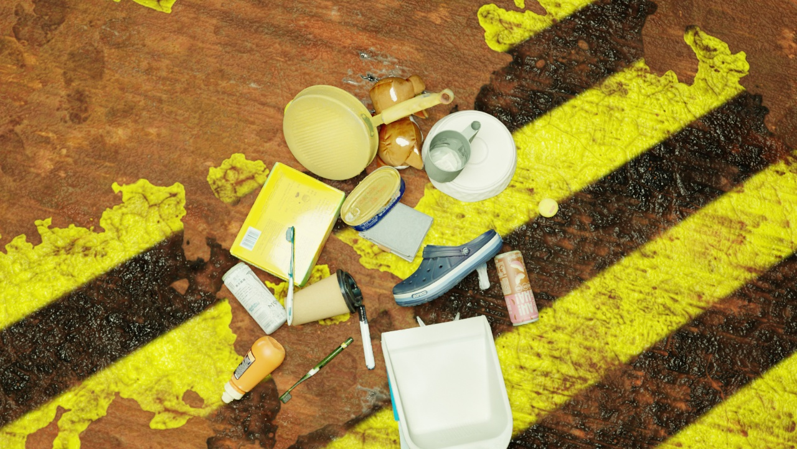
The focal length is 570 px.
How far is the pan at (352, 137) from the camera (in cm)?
111.1
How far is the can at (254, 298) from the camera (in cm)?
113.9
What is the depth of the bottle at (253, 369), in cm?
111.7
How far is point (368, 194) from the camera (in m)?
1.139
